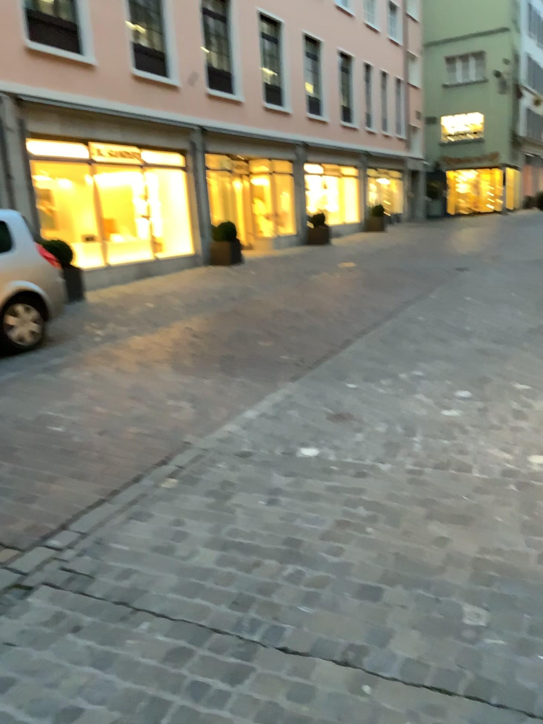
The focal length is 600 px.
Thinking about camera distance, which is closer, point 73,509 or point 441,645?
point 441,645

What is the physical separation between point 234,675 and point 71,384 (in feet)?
11.1

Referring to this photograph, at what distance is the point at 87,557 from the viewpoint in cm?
246

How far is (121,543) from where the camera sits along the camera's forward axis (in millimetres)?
2543

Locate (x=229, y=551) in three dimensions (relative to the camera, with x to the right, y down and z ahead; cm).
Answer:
(-16, 78, 240)

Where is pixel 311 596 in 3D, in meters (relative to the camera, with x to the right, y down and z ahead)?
(0.14, 0.83, 2.07)

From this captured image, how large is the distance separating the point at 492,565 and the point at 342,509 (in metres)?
0.70

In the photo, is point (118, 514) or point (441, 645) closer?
point (441, 645)

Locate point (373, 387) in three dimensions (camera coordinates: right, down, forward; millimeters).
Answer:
(728, 236, 4273)

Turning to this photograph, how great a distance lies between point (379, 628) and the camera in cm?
189

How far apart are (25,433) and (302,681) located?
2.72 meters

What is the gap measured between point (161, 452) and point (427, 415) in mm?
1584

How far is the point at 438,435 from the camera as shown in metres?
3.31

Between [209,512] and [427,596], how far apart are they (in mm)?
1087

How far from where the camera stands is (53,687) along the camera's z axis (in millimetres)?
1779

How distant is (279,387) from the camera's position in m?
4.48

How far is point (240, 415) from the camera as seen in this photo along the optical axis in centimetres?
397

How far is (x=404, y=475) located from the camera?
114 inches

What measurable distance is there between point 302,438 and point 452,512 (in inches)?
45.0

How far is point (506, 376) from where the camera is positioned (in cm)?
415

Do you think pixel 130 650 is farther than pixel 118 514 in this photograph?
No
